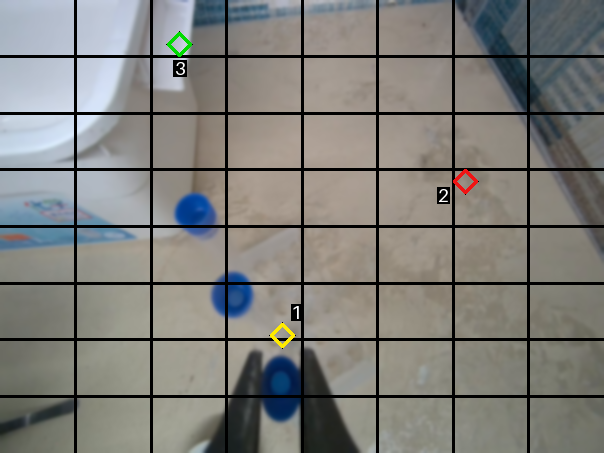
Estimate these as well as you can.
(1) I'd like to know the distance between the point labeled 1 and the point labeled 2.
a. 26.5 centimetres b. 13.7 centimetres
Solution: a
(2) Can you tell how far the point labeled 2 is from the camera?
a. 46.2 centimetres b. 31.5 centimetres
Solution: b
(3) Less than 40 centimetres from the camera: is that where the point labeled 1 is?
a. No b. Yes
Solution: b
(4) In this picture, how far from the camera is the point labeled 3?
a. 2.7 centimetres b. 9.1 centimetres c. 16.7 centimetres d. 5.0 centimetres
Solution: c
